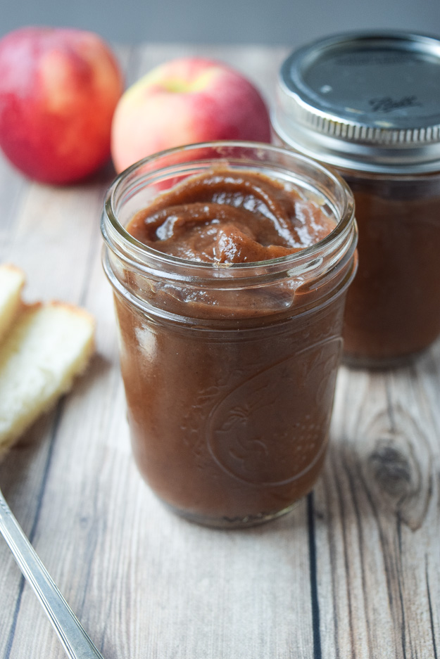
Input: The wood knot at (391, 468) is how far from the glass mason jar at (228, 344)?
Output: 99 mm
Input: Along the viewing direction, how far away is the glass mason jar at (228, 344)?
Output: 290 mm
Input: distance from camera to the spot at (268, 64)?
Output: 598 mm
